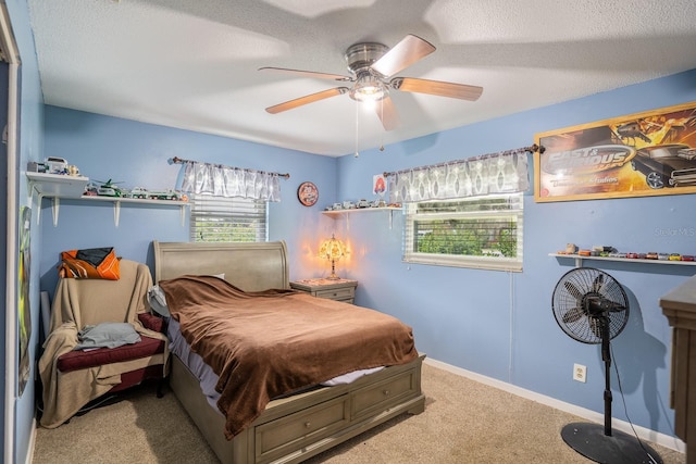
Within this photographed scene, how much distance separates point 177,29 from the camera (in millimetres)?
1922

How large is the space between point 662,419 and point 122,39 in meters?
4.10

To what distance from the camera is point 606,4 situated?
5.46 feet

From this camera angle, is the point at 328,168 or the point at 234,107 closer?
the point at 234,107

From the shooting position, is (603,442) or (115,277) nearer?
(603,442)

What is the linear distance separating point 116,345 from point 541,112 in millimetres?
3823

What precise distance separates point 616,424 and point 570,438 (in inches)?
18.3

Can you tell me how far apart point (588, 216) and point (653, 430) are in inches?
58.9

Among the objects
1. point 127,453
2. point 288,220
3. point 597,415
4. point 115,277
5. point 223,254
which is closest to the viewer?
point 127,453

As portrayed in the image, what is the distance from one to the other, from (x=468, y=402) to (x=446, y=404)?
0.19 meters

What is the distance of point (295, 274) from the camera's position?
461 cm

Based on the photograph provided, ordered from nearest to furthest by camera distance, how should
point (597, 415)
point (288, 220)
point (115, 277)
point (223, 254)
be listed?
1. point (597, 415)
2. point (115, 277)
3. point (223, 254)
4. point (288, 220)

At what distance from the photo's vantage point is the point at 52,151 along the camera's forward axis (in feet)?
10.1

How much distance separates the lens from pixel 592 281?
2.40m

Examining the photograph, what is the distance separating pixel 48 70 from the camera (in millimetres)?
2391

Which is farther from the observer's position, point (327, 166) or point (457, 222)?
point (327, 166)

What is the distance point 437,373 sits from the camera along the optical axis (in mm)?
3498

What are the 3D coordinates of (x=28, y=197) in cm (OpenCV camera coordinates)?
(-171, -19, 191)

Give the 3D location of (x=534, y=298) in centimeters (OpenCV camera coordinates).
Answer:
(157, 56, 300)

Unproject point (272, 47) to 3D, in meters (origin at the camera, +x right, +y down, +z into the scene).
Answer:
(-0.44, -1.08, 2.08)

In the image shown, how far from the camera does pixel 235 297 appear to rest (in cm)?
348

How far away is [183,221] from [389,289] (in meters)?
2.41

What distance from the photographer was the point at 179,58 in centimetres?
223
